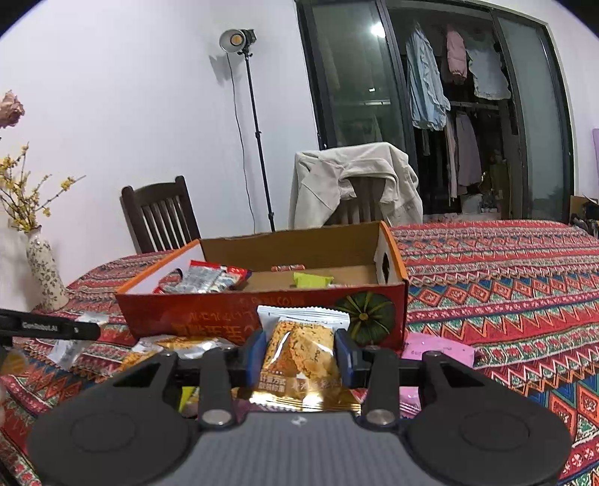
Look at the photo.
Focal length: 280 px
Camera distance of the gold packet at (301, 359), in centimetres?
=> Looks like 11.7 centimeters.
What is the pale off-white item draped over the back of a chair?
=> A jacket
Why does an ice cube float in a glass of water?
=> Ice floats because it is less dense than liquid water.
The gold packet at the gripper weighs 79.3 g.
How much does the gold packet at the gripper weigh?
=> The gold packet weighs 79.3 g.
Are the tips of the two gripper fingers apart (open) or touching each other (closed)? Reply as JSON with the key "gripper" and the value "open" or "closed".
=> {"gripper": "open"}
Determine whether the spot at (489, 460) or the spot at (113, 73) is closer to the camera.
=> The nearer one is the spot at (489, 460).
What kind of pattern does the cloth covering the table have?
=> Colourful geometric bands with diamonds and triangles
